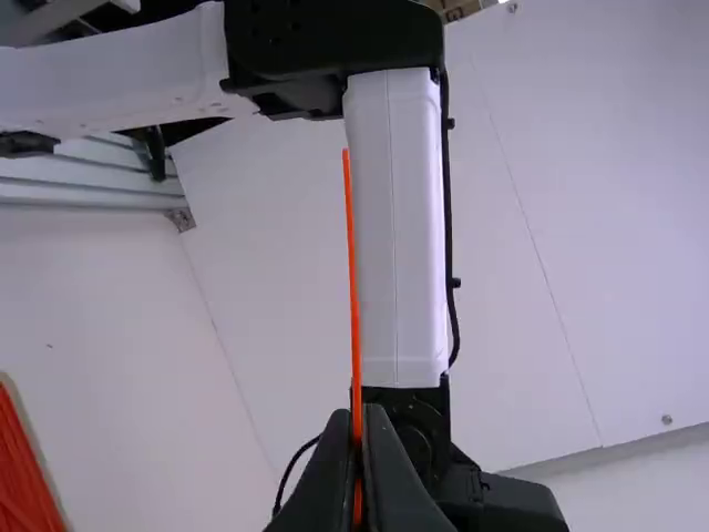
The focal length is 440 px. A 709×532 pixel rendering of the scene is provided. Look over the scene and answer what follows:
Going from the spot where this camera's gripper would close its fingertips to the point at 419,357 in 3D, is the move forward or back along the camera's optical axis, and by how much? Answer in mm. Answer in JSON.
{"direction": "forward", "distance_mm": 147}

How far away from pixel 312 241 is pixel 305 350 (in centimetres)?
20.6

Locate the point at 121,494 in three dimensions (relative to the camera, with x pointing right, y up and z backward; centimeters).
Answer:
(-28.3, -27.0, -51.8)

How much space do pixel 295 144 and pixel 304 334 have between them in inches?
13.60

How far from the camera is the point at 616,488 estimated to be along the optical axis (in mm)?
708

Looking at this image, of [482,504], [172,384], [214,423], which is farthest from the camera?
[214,423]

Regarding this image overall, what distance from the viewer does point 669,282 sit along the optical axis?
0.70 m

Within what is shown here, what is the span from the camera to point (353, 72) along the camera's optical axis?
238 mm

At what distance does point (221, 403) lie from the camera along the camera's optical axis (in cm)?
77.5

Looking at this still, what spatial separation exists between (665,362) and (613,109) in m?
0.42

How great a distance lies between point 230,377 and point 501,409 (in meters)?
0.50

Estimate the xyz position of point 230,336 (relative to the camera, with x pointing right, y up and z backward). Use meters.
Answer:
(-0.239, -0.125, -0.832)

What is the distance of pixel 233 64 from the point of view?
0.832ft

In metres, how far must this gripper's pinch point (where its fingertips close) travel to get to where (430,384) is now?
0.15

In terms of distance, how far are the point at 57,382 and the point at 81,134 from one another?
0.31m

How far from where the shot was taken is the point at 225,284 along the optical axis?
82.4 cm

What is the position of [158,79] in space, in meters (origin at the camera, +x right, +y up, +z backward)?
(-0.124, 0.121, -0.271)

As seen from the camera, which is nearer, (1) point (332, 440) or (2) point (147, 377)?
(1) point (332, 440)

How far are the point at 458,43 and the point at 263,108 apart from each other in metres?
0.55

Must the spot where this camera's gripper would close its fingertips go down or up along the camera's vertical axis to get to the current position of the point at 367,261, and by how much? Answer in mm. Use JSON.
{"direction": "up", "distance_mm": 41}

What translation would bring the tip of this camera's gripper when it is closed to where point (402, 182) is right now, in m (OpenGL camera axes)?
(0.025, 0.084, -0.145)

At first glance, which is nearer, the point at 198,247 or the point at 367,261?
the point at 367,261

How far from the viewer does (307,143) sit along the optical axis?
2.537ft

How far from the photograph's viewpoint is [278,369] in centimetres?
82.6

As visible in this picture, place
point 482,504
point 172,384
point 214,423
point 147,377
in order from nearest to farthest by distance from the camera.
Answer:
point 482,504 → point 147,377 → point 172,384 → point 214,423

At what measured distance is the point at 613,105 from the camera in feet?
2.24

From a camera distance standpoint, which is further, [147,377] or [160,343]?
[160,343]
